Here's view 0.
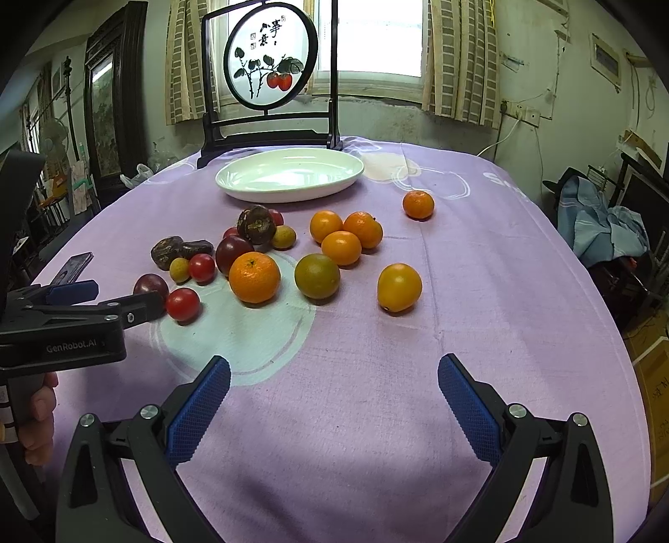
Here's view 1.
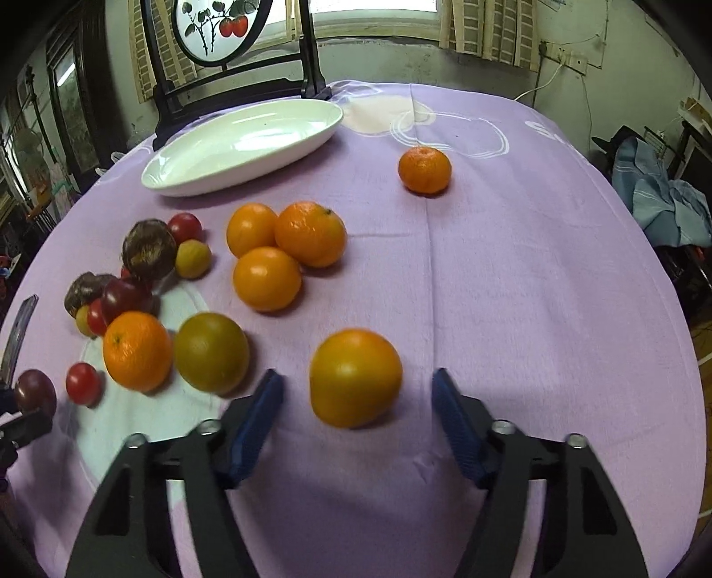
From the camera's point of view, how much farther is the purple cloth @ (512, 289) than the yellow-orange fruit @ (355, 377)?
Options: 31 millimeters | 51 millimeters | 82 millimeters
51 millimeters
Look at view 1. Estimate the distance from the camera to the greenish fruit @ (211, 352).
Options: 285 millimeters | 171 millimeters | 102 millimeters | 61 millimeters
102 millimeters
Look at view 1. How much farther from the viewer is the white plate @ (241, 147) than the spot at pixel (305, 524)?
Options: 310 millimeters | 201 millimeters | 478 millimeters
201 millimeters
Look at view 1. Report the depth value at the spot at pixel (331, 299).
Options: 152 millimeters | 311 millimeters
152 millimeters
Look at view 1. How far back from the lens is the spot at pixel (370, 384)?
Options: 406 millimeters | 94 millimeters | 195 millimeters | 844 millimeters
94 millimeters
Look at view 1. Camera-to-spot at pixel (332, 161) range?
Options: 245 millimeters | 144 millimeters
245 millimeters
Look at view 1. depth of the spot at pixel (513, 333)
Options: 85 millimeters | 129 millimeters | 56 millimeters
129 millimeters
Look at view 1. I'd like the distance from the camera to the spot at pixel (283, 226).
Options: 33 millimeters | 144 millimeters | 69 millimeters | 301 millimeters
144 millimeters
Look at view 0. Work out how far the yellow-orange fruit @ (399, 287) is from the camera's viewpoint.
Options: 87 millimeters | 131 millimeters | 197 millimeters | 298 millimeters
197 millimeters
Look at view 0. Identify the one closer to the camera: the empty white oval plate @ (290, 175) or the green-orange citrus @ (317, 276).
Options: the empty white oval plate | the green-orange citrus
the green-orange citrus
